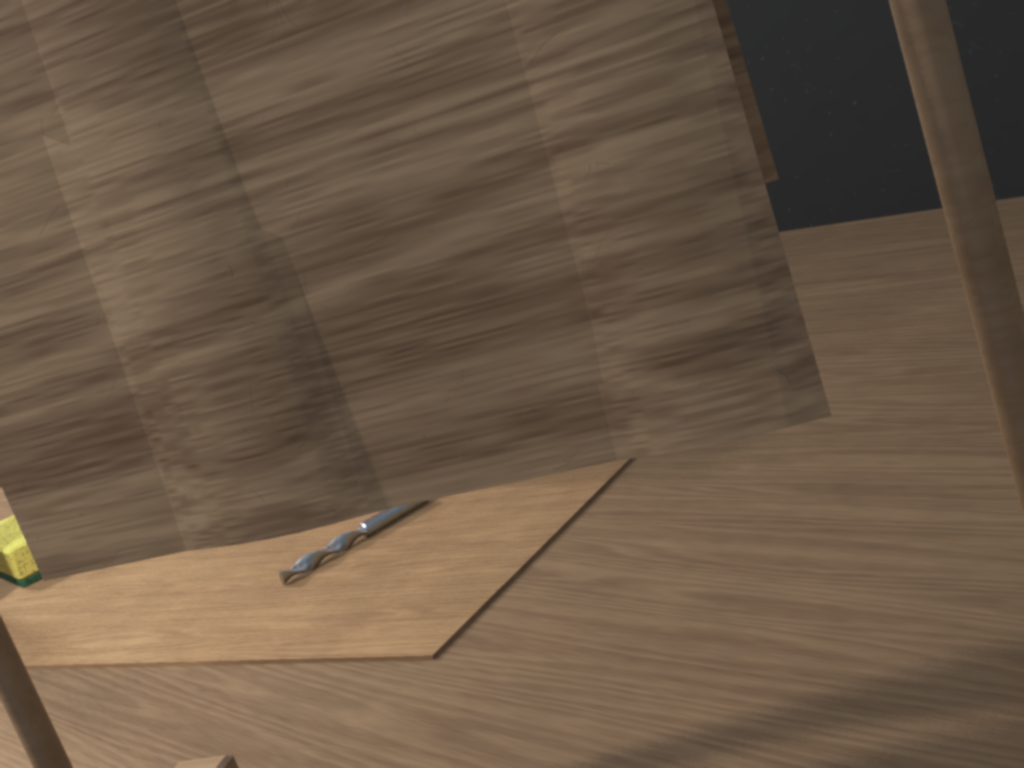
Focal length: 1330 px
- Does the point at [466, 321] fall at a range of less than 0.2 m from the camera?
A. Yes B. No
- B
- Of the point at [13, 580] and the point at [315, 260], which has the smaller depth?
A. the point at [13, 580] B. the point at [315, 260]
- B
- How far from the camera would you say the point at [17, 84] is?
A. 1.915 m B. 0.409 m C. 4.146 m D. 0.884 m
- B
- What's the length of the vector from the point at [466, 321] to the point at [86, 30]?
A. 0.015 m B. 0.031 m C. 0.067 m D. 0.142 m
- D
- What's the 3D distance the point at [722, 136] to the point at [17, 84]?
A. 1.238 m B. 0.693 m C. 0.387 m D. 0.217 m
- D
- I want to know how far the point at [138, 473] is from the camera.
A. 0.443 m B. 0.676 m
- A
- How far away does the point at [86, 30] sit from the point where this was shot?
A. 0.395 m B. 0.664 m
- A
